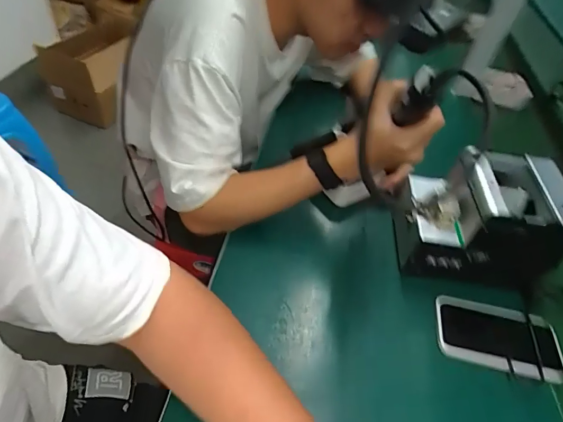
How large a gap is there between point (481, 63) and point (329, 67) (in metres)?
0.368

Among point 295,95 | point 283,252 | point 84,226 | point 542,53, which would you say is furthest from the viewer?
point 542,53

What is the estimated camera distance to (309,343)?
47.0cm

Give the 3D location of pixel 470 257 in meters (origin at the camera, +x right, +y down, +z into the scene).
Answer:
(0.247, 0.061, 0.509)

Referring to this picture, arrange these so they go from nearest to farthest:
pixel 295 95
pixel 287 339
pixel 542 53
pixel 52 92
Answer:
pixel 287 339 → pixel 295 95 → pixel 542 53 → pixel 52 92

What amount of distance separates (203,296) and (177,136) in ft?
0.787

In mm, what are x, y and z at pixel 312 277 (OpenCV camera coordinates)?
(56, 119, 685)

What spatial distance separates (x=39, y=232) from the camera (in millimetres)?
260

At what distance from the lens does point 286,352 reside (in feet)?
1.521

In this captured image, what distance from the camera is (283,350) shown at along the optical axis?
0.462 meters

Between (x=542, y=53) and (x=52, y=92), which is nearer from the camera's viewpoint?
(x=542, y=53)

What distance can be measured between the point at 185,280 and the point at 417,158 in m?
0.312

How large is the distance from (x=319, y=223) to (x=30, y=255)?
0.463m

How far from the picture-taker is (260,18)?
21.94 inches

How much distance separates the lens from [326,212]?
63.7 centimetres

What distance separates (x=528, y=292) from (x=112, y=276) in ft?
1.681

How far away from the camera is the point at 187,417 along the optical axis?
1.202 feet

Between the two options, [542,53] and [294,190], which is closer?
[294,190]

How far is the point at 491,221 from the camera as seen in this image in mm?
457

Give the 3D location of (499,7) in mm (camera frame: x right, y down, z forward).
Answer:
(459, -430, 818)

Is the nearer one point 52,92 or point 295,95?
point 295,95

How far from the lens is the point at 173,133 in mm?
506

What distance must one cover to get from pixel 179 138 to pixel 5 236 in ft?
0.986
